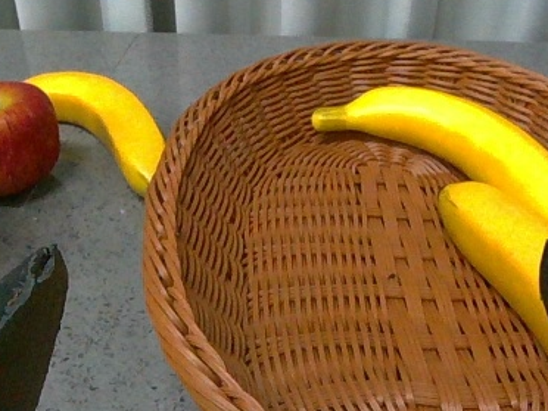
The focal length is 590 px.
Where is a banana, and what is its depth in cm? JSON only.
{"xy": [92, 100], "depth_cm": 42.2}
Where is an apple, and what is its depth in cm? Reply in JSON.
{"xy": [3, 142], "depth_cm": 35.1}
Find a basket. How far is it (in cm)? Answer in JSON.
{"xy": [323, 321], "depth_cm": 27.6}
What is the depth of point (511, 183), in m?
0.325
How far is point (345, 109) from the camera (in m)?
0.399
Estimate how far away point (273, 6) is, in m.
0.646
